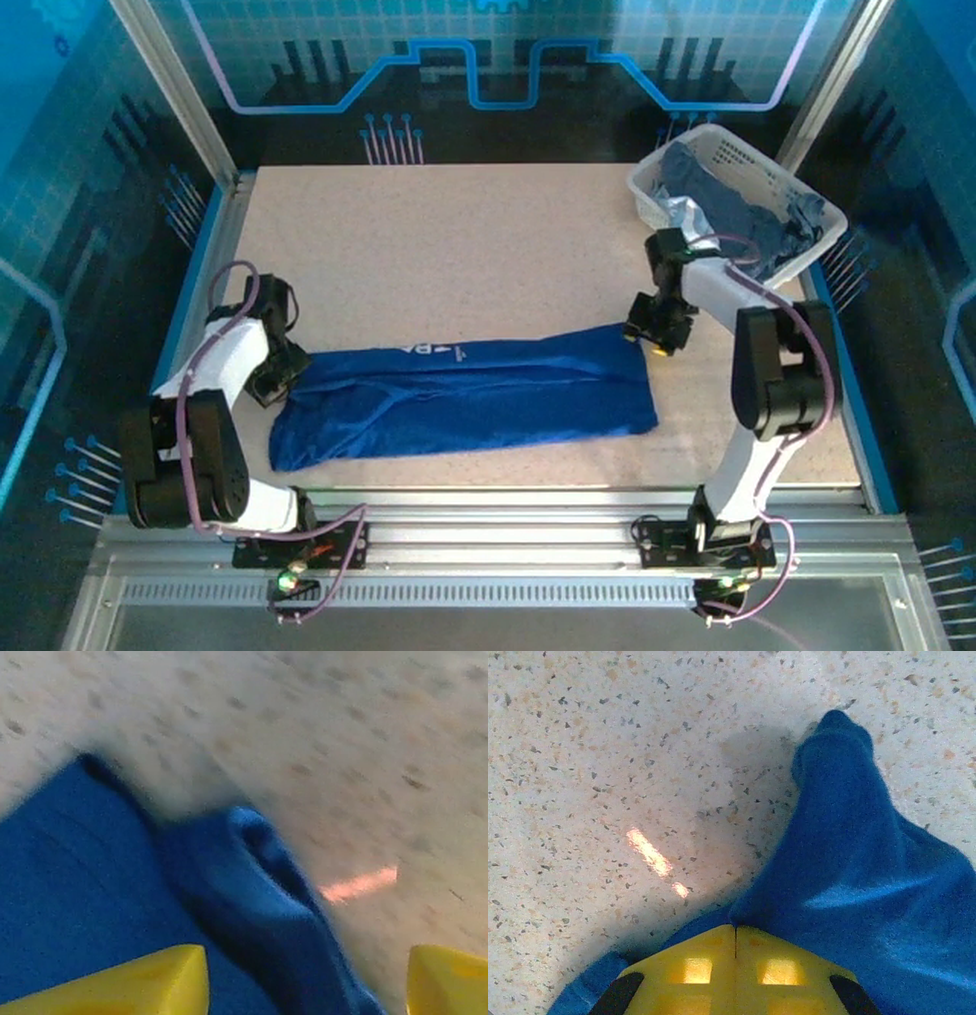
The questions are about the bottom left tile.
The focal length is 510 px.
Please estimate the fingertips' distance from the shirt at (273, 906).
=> Straight-line range from the fingertips to the shirt at (273, 906): 1.4 cm.
